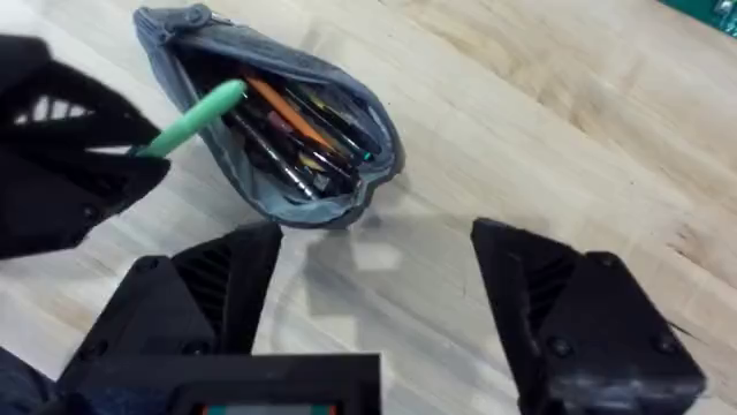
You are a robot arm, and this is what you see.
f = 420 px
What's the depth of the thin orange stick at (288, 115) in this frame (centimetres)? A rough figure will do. Depth: 34 centimetres.
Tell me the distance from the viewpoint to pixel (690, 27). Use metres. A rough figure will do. Depth: 0.38 metres.
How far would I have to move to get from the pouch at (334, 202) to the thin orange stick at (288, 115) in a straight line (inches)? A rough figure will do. It's about 3 inches.
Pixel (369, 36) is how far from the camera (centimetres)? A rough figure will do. Depth: 38 centimetres.
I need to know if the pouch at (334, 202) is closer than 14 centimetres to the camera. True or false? false
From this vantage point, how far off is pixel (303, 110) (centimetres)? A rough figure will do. 35 centimetres.
